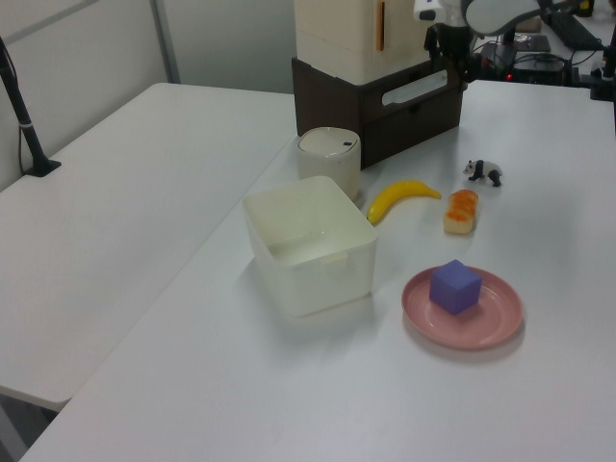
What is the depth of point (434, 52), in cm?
128.8
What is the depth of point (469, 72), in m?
1.221
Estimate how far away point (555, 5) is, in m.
0.942
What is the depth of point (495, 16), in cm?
99.0
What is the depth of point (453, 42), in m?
1.189
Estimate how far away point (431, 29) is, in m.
1.257
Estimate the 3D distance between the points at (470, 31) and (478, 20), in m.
0.175
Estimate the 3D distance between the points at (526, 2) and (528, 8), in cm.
1.1
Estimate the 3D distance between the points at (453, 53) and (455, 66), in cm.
2.9
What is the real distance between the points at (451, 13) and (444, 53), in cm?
13.8
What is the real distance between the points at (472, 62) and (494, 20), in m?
0.202
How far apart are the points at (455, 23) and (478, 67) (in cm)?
12.1
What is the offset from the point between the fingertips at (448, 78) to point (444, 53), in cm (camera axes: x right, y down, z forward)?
-2.1, -4.0, -5.2
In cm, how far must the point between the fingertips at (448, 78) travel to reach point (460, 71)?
7.0
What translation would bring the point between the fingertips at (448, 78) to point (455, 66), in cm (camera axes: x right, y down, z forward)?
-0.1, -0.6, -7.2
